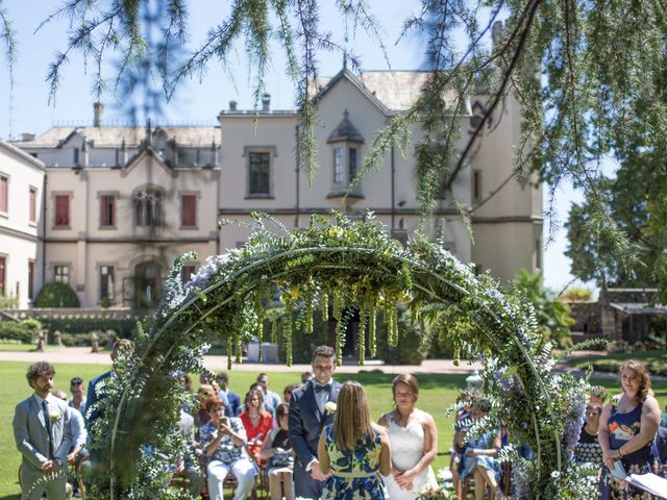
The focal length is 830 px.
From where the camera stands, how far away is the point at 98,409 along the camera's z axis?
5.79 metres

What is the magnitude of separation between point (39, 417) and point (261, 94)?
525cm

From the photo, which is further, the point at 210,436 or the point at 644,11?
the point at 210,436

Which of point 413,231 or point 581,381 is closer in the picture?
point 413,231

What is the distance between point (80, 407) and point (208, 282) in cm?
485

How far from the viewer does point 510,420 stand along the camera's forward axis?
19.9 ft

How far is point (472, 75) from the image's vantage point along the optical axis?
4020 millimetres

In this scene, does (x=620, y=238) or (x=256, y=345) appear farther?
(x=256, y=345)

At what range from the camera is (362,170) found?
3646 millimetres

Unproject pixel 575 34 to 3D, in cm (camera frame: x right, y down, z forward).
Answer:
(123, -109, 420)

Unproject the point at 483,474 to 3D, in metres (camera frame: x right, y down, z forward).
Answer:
(1.53, 2.29, 8.48)

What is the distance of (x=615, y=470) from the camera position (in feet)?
22.9

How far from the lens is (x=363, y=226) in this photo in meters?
5.87

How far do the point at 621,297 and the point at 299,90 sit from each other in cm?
4052

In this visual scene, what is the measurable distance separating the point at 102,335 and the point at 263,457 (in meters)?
25.5

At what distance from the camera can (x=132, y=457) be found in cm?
327

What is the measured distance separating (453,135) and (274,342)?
8.47 feet

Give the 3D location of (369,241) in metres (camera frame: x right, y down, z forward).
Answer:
(0.25, -0.06, 5.85)

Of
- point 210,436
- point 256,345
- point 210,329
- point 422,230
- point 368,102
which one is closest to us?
point 422,230

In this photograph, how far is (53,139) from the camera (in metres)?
54.8

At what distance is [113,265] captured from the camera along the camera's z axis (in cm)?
152

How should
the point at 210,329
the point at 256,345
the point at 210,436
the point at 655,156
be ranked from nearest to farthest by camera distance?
the point at 655,156
the point at 210,329
the point at 210,436
the point at 256,345

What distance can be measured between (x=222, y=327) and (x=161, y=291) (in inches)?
164
